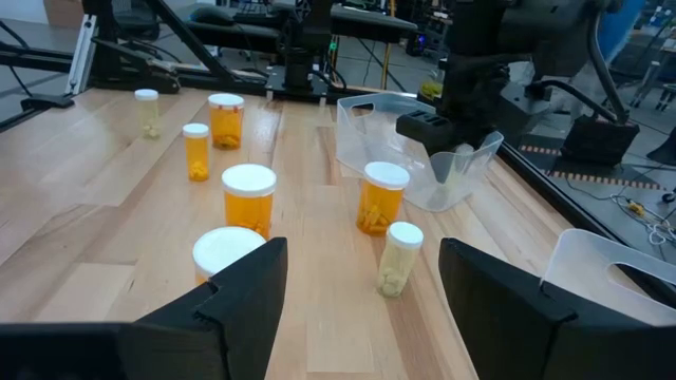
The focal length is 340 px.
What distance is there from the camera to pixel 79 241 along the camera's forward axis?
0.996 ft

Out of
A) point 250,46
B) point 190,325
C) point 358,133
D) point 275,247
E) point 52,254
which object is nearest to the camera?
point 190,325

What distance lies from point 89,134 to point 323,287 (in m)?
0.40

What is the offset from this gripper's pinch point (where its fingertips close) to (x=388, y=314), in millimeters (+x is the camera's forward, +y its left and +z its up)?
(170, -31, -81)

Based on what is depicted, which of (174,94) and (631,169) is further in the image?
(631,169)

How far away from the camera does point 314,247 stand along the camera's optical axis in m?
0.34

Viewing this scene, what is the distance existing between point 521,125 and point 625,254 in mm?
143

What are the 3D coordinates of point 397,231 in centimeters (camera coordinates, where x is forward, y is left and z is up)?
(26.7, -4.7, -3.1)

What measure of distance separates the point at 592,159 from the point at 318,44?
2729 mm

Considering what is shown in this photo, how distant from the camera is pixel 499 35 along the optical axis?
314mm

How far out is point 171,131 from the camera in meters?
0.51

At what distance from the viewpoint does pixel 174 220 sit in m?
0.34

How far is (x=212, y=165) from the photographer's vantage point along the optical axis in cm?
44.4

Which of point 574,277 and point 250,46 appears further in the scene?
point 250,46

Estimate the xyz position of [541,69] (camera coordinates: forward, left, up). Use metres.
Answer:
(0.309, -0.186, 0.112)

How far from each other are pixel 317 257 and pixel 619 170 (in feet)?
10.19

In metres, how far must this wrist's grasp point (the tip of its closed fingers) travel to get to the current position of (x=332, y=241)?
0.24

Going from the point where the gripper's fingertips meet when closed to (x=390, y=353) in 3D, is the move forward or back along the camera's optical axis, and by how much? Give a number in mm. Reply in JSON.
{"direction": "forward", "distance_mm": 141}

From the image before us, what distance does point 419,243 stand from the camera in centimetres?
26.1

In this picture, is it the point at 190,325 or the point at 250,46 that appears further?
the point at 250,46

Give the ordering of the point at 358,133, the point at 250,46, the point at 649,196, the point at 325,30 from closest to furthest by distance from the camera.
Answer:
the point at 358,133
the point at 325,30
the point at 250,46
the point at 649,196

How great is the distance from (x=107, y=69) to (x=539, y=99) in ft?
2.30

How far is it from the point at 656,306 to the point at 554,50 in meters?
0.25

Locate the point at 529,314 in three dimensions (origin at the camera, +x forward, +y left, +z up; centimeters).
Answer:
(6.5, -3.7, -2.3)

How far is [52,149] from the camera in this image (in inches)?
16.39

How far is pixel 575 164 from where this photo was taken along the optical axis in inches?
99.49

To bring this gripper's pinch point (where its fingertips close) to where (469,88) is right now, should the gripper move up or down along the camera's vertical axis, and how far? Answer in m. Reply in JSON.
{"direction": "up", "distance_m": 0.126}
